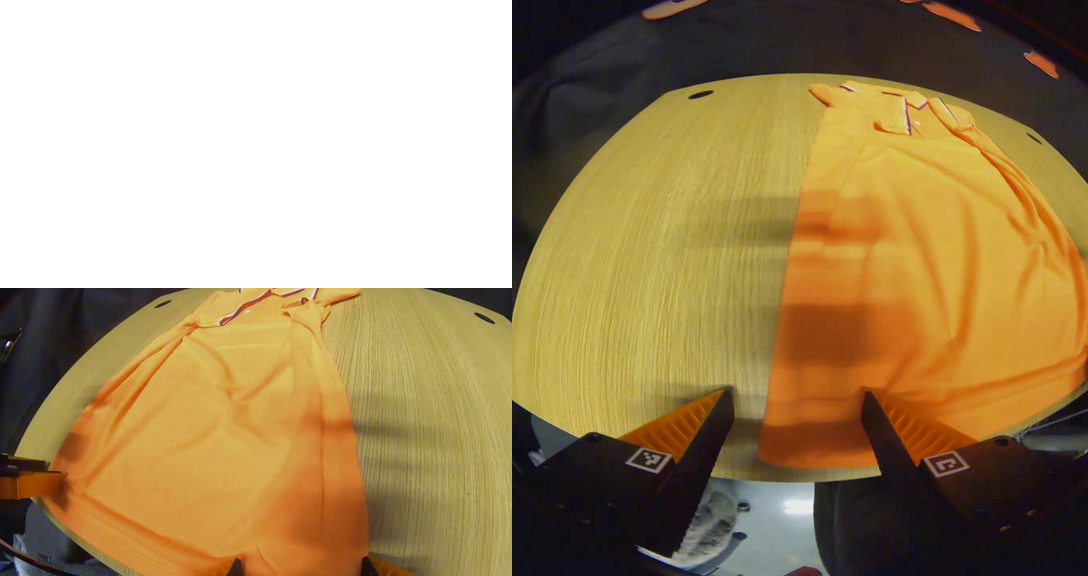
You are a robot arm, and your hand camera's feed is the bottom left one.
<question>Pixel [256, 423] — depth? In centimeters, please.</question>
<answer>18.6 cm</answer>
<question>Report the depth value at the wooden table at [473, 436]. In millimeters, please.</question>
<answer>141 mm</answer>
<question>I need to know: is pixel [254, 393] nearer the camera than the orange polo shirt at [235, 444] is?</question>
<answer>no</answer>
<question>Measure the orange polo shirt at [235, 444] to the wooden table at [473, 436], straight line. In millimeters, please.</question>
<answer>201 mm</answer>
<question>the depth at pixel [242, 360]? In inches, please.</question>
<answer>9.7 in</answer>
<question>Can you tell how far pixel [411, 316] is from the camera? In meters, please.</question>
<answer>0.283 m</answer>
